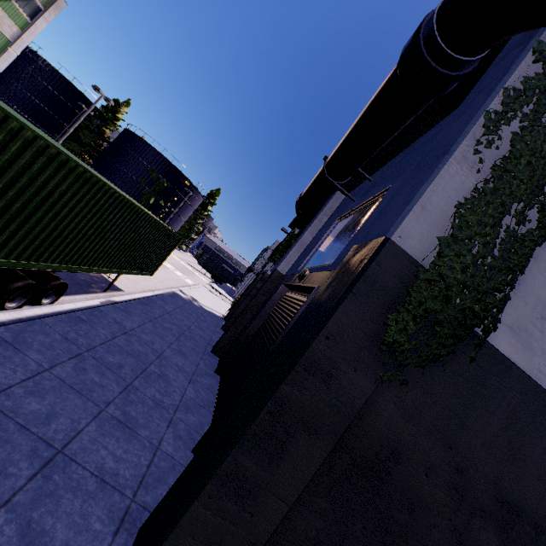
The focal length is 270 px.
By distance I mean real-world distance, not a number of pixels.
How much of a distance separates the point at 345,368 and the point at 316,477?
1.65 meters

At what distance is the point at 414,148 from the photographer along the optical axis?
7688 millimetres

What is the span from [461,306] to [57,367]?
6.78m

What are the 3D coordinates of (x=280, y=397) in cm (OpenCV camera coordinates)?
(8, 137, 301)

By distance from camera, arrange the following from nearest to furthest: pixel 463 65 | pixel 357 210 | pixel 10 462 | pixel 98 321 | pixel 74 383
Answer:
1. pixel 10 462
2. pixel 463 65
3. pixel 74 383
4. pixel 98 321
5. pixel 357 210

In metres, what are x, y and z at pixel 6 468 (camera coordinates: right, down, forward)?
(-3.18, 2.33, 3.25)

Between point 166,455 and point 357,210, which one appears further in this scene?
point 357,210

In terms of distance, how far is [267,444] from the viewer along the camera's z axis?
2.98 m

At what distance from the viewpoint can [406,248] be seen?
10.6 feet

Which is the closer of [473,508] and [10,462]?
[10,462]

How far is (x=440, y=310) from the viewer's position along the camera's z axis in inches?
119

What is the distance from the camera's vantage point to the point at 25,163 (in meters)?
4.12

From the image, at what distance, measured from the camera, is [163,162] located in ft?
155

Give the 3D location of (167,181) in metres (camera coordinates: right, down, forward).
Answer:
(-18.65, -16.23, 48.31)

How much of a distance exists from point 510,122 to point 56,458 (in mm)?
7404

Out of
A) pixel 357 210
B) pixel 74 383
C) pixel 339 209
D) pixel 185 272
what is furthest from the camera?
pixel 185 272

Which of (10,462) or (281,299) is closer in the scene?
(10,462)

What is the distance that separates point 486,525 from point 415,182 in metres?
4.87

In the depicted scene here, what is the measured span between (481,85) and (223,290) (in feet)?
159

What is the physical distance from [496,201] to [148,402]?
24.0 feet

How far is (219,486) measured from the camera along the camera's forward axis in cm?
291

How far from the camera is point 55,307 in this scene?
6941 mm

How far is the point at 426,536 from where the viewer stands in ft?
12.1
